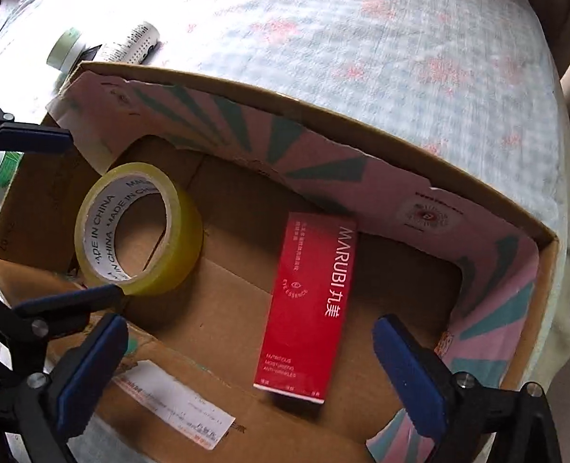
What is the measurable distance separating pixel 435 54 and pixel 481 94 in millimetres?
60

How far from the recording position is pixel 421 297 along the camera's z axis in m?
0.179

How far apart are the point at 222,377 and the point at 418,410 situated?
0.498ft

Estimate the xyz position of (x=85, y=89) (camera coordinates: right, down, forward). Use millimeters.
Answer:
(-147, -110, 164)

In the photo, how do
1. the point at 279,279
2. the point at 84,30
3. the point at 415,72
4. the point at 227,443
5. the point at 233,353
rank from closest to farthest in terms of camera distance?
the point at 227,443 < the point at 279,279 < the point at 233,353 < the point at 415,72 < the point at 84,30

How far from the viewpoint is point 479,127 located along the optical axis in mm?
204

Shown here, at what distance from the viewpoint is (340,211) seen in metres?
0.183

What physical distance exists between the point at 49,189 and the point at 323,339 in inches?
8.83

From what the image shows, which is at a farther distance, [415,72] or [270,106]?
[415,72]

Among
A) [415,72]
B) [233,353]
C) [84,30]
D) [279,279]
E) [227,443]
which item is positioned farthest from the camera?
[84,30]

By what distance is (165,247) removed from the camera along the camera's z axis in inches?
6.80

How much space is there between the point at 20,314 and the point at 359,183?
0.160 m

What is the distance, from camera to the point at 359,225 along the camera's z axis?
185 mm

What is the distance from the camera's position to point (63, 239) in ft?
0.653

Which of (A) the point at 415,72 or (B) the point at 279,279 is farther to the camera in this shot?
(A) the point at 415,72

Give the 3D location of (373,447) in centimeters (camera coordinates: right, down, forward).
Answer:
(6.3, 13.8, 14.6)

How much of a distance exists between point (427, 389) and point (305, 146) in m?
0.116

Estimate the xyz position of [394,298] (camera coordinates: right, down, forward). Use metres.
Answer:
(0.073, 0.044, 0.183)

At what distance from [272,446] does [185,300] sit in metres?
0.122

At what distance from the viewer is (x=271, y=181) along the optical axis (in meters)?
0.210

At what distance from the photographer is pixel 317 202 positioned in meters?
0.192

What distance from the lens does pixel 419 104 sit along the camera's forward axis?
21.6cm

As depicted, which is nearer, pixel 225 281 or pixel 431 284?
pixel 431 284
